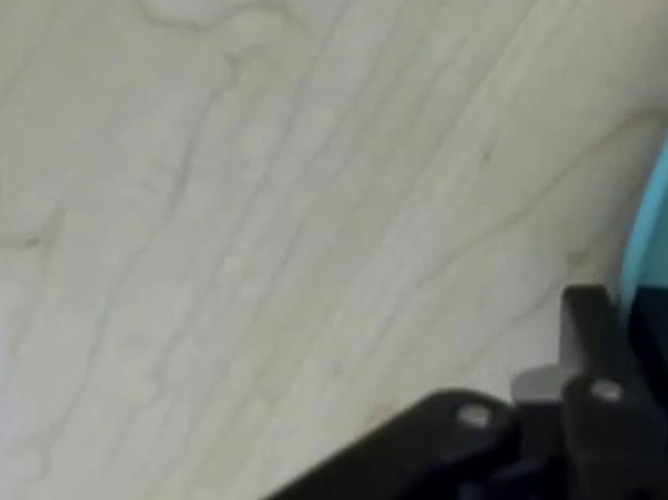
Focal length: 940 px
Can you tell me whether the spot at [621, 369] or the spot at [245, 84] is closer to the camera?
The spot at [621, 369] is the nearer one.
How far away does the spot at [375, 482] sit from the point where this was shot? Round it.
About 11 centimetres from the camera.
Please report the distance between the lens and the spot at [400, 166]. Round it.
The depth is 17 centimetres.
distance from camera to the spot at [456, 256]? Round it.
Roughly 17 centimetres.
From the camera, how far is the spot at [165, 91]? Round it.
Around 16 centimetres.
